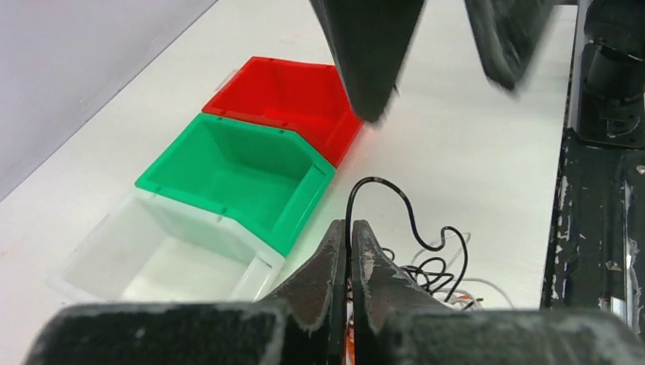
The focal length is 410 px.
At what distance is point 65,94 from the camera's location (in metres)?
0.69

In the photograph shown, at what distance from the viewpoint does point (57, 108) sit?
0.68m

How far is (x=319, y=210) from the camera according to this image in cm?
47.7

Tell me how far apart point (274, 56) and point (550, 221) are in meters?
0.51

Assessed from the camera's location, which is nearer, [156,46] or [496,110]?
[496,110]

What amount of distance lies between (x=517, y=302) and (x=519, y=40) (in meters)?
0.33

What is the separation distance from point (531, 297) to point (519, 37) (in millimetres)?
336

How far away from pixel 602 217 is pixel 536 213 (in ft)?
0.21

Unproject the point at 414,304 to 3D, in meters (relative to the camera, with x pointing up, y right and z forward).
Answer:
(-0.022, 0.016, 0.072)

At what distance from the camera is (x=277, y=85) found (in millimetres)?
580

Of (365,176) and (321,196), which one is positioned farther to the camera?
(365,176)

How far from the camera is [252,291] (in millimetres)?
391

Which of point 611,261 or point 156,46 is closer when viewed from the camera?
point 611,261

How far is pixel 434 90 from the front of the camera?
1.857 ft

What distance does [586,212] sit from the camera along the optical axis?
399 mm

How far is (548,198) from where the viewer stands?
1.380 ft

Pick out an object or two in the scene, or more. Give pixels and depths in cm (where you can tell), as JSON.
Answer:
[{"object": "black wire", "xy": [412, 218]}, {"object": "red bin", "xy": [284, 98], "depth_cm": 59.1}, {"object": "green bin", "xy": [232, 169], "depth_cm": 54.7}, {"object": "clear bin", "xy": [151, 259]}]

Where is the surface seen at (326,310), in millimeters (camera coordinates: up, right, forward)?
(-21, 1, 69)
